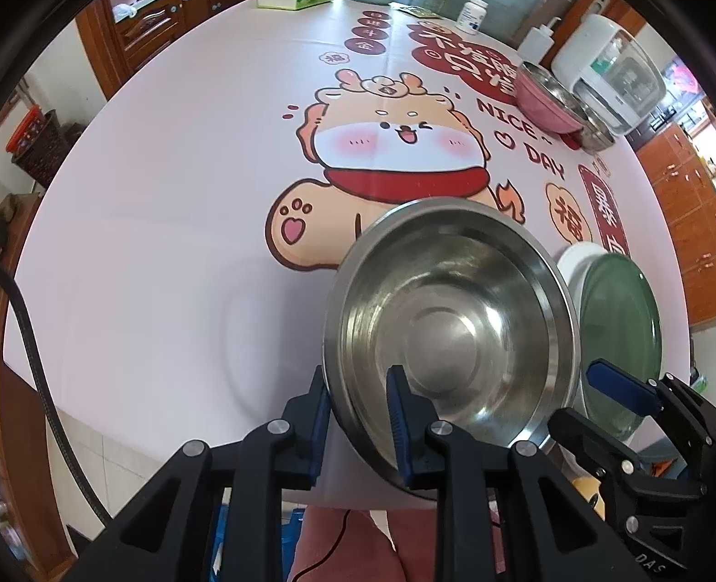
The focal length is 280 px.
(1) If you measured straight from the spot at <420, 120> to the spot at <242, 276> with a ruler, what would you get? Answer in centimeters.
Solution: Around 21.2 centimeters.
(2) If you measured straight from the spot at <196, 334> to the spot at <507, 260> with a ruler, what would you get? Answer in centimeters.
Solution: Around 19.2 centimeters.
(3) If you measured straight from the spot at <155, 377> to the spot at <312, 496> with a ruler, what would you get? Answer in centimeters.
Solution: Around 11.7 centimeters.
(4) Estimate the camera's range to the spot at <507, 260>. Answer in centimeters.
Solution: Around 15.5 centimeters.
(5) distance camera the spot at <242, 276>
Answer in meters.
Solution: The camera is 0.158 meters from the spot at <242, 276>.
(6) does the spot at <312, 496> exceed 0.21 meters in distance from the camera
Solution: No.
